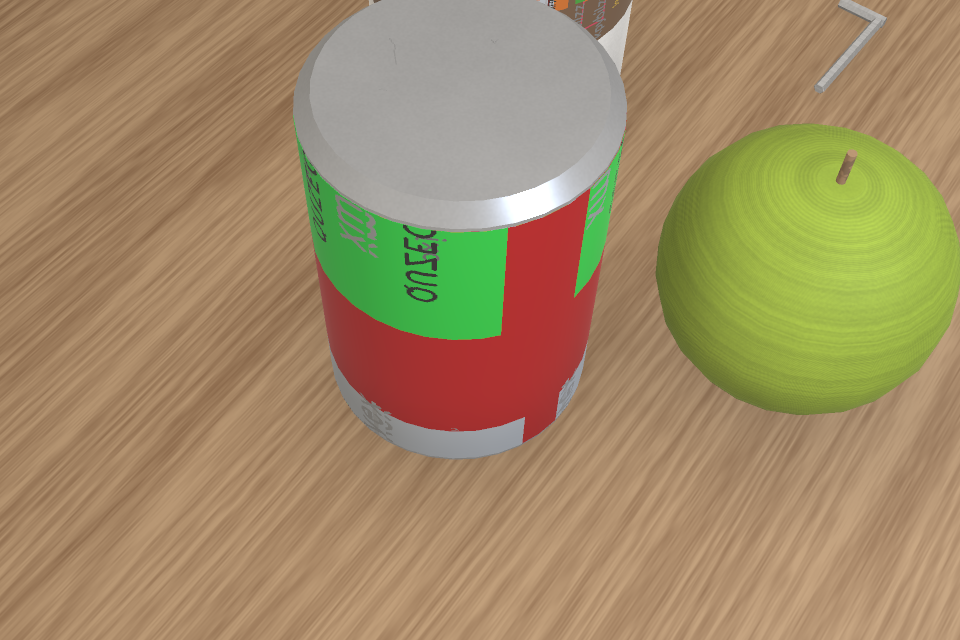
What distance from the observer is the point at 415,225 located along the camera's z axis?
24.0 centimetres

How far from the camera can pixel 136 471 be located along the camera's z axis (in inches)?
12.75

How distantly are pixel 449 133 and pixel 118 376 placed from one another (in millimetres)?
146

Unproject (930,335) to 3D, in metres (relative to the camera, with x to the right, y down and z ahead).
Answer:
(0.114, 0.004, 0.296)

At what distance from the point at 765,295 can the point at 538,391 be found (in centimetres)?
6.3

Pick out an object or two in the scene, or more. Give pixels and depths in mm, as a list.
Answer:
- hex key (855,45): 420 mm

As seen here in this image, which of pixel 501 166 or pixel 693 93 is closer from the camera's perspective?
pixel 501 166

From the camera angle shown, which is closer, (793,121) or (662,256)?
(662,256)

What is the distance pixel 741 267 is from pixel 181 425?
0.529 ft

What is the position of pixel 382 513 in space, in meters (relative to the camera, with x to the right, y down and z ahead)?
(-0.027, 0.053, 0.318)

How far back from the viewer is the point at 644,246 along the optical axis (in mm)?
372

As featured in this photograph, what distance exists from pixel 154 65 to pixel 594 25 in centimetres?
15.9

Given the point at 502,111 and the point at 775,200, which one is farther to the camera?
the point at 775,200

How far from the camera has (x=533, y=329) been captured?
10.94 inches

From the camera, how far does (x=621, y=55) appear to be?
1.297 feet

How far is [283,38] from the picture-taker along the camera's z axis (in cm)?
42.1

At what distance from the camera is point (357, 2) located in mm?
433

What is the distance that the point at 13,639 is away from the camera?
0.974ft
